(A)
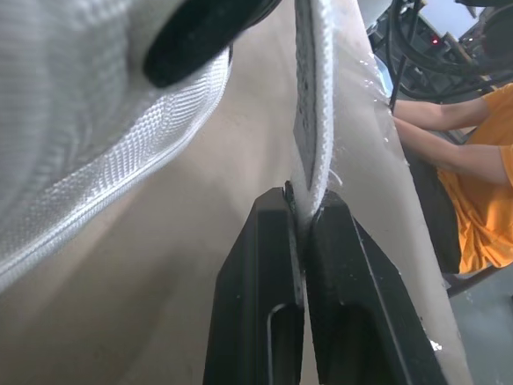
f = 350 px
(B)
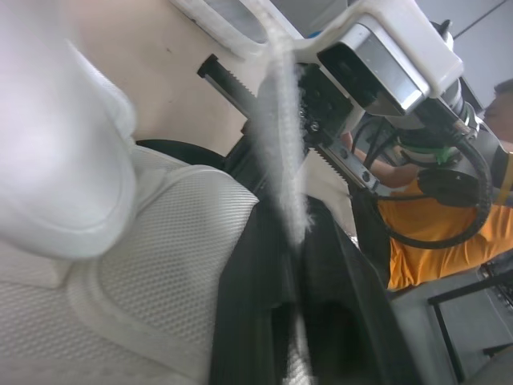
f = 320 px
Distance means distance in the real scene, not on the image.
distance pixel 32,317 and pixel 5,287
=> ~0.4 inches
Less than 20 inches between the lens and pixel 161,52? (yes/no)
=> Yes
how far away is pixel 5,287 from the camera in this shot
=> ~3.0 inches
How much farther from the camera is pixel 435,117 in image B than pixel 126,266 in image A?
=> 1.8 inches
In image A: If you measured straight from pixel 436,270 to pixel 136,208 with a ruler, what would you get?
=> ~6.3 inches
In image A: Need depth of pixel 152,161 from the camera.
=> ~4.3 inches
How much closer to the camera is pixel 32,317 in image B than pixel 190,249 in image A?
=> 1.0 inches
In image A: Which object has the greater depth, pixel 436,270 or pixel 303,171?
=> Pixel 436,270
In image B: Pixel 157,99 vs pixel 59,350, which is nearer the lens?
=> Pixel 59,350
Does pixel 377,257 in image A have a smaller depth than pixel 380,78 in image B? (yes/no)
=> Yes
